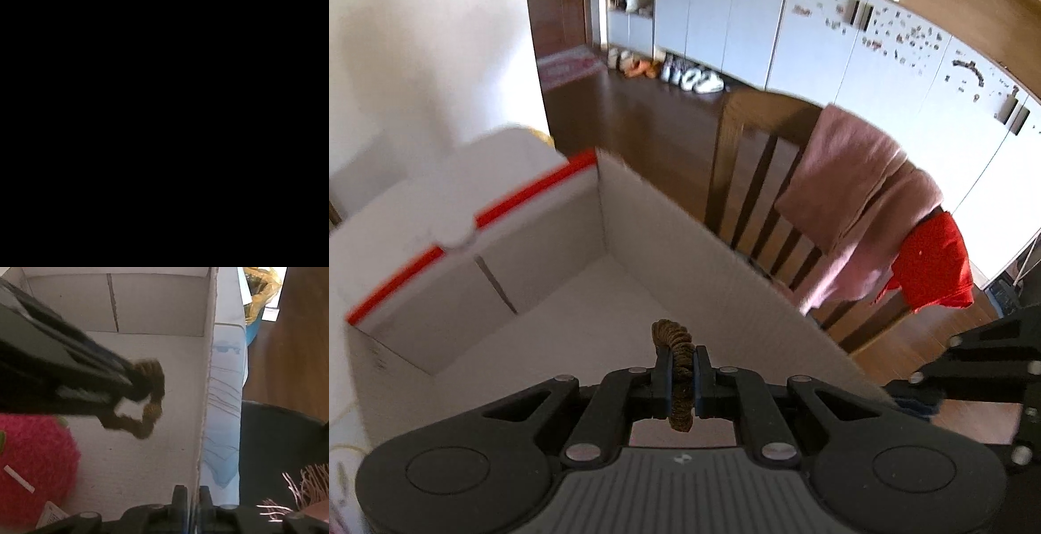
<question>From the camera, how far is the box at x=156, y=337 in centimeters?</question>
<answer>35.4 cm</answer>
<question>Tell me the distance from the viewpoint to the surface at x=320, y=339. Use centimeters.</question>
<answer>142.7 cm</answer>
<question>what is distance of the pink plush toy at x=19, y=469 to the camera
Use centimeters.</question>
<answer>19.3 cm</answer>
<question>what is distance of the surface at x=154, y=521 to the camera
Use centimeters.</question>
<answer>9.3 cm</answer>
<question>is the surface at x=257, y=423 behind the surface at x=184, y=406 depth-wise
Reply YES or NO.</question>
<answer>YES</answer>
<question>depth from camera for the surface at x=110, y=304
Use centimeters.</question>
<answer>32.9 cm</answer>
